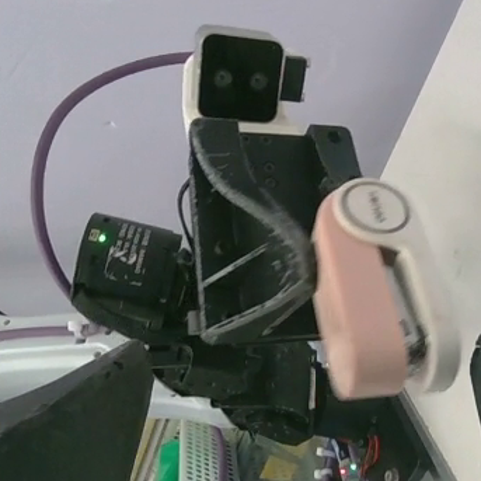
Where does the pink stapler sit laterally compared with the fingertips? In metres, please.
right 0.019
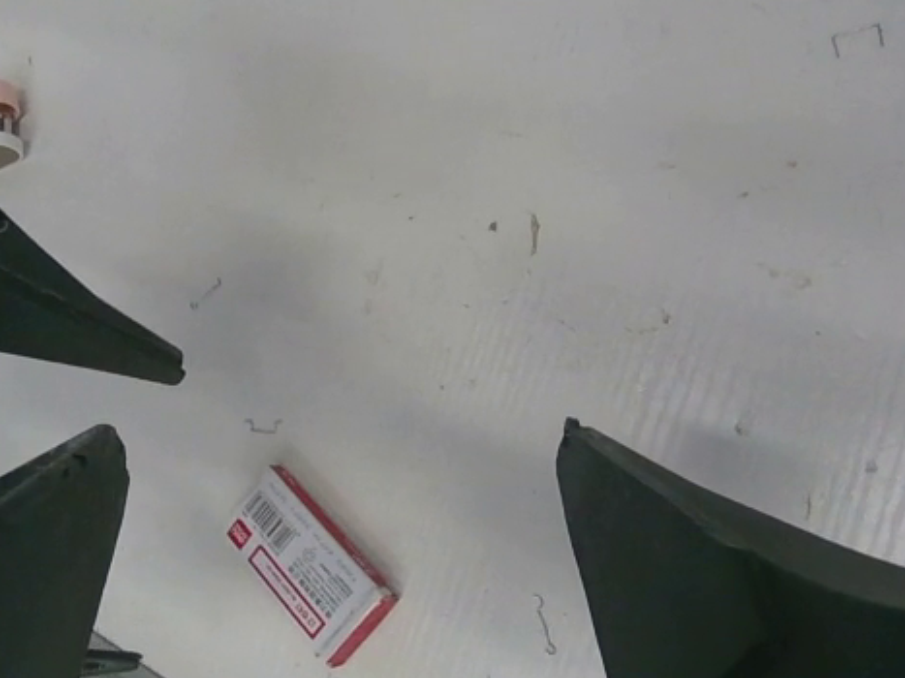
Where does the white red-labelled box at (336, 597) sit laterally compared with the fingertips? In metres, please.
left 0.004
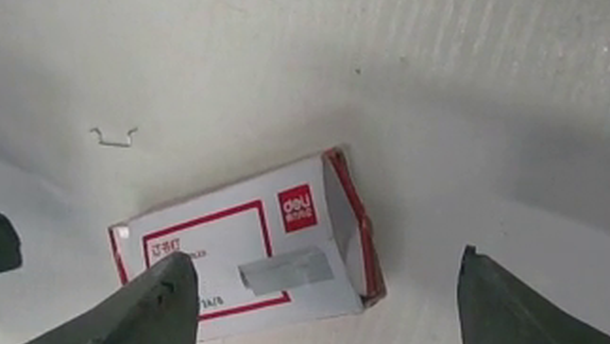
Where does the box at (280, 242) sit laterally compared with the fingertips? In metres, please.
left 0.012
